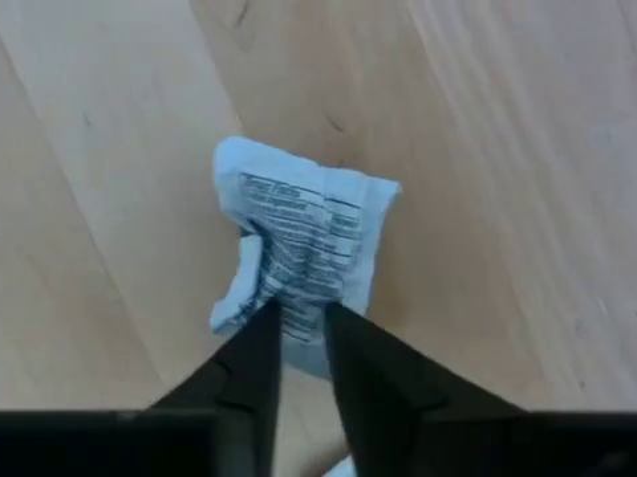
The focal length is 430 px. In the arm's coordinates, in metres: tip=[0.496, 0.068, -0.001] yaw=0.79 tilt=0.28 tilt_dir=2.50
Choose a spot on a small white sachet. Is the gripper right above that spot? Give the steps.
Small white sachet: at (300, 245)
Going straight down, the gripper lands at: (300, 317)
Error right in the image: about -0.001 m
Error up in the image: about 0.019 m
Image right, in the arm's axes = (cos(yaw), sin(yaw)) = (cos(0.79), sin(0.79)) = (0.704, 0.710)
Image up, in the arm's axes = (-sin(yaw), cos(yaw)) = (-0.710, 0.704)
Move = error right * image right + error up * image up = -0.001 * (0.704, 0.710) + 0.019 * (-0.710, 0.704) = (-0.014, 0.013) m
New position = tip + move = (0.496, 0.068) + (-0.014, 0.013) = (0.482, 0.081) m
Length of the move = sqrt((-0.014)^2 + 0.013^2) = 0.019 m
Lined up (within 0.02 m)? 0.019 < 0.02, so yes
